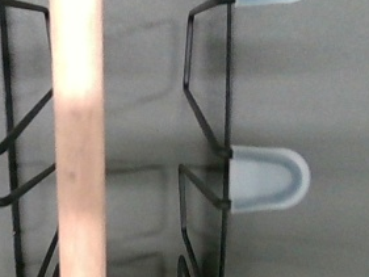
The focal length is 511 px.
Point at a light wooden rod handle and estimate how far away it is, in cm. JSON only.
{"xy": [78, 173], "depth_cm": 13.4}
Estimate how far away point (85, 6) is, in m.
0.124
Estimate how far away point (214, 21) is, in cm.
29.1
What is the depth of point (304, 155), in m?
0.307
